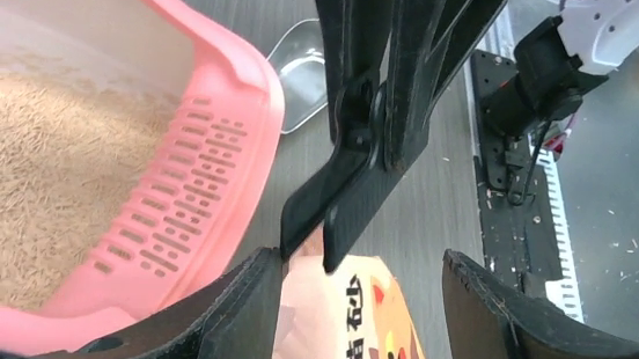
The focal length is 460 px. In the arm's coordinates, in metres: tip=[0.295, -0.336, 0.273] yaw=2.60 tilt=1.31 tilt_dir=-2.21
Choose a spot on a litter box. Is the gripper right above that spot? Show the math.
Litter box: at (90, 26)
Going straight down, the gripper lands at: (306, 302)
Error right in the image ≈ -0.168 m
Error up in the image ≈ 0.249 m
Image right, in the arm's axes = (cos(yaw), sin(yaw)) = (cos(2.60), sin(2.60)) = (-0.857, 0.516)
Image up, in the arm's axes = (-sin(yaw), cos(yaw)) = (-0.516, -0.857)
Move = error right × image right + error up × image up = -0.168 × (-0.857, 0.516) + 0.249 × (-0.516, -0.857) = (0.015, -0.300) m
Goal = tip + move = (0.295, -0.336) + (0.015, -0.300) = (0.310, -0.636) m
Distance to move = √(0.015² + (-0.300)²) = 0.300 m
Lined up (within 0.02 m)? 0.300 ≥ 0.02, so no
